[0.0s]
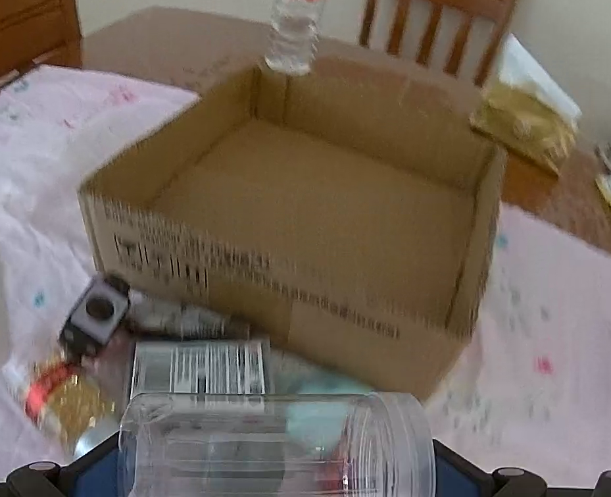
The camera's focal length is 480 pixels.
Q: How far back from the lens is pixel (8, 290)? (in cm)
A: 31.2 cm
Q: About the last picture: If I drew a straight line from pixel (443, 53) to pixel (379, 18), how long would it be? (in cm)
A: 19.2 cm
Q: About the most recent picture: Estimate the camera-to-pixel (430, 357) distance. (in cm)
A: 25.6 cm
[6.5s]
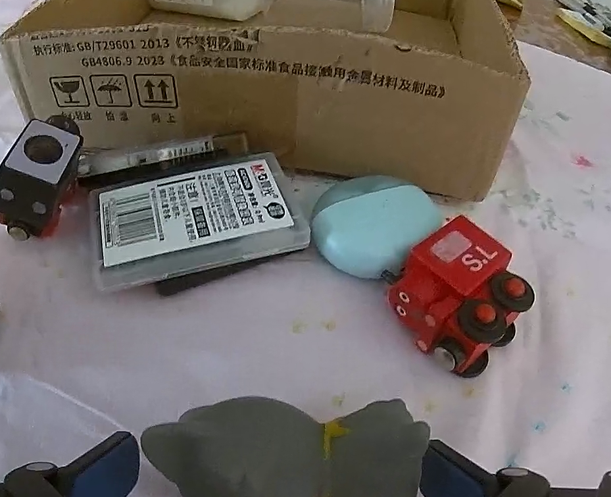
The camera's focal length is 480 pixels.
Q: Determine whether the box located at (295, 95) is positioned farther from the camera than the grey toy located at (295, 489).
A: yes
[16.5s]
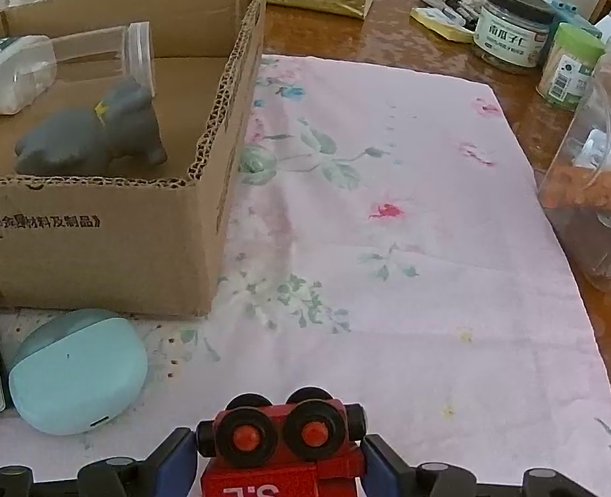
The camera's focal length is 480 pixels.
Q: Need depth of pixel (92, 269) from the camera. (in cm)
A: 17.6 cm
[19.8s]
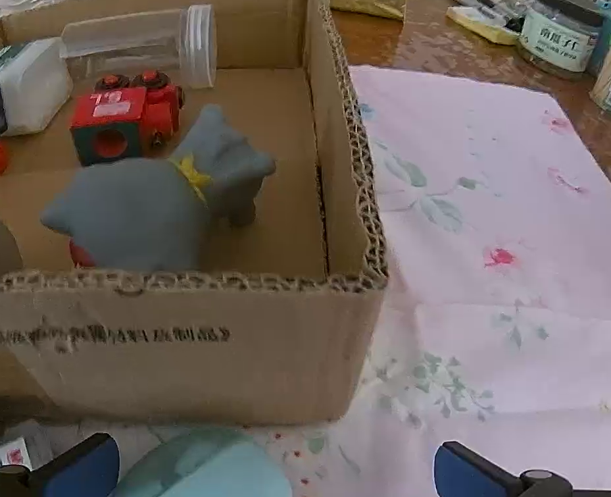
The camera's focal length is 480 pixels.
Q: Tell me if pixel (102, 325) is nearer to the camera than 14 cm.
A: yes
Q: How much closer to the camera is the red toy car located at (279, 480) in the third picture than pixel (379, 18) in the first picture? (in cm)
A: 110.1 cm
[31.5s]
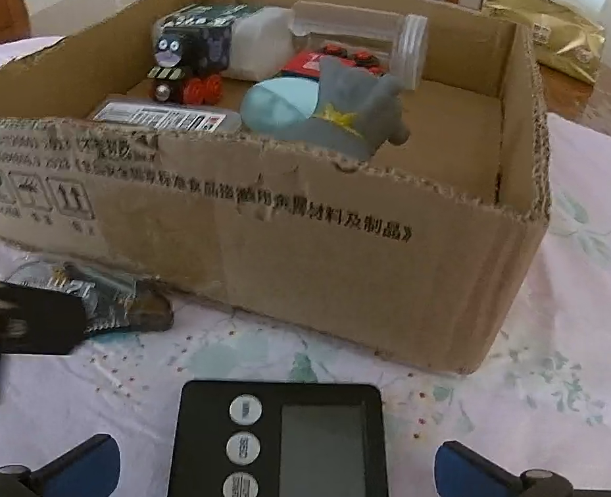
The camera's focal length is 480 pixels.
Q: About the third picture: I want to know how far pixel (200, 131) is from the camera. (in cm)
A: 28.5 cm
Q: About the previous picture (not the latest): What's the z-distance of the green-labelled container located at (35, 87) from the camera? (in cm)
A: 23.2 cm
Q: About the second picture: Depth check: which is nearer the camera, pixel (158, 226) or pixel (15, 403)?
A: pixel (15, 403)
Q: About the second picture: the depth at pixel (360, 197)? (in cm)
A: 20.7 cm
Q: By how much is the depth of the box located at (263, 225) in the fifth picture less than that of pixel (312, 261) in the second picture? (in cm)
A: 5.9 cm
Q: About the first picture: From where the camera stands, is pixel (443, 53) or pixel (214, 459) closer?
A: pixel (214, 459)
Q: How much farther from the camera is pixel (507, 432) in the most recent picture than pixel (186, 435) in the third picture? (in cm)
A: 3.4 cm
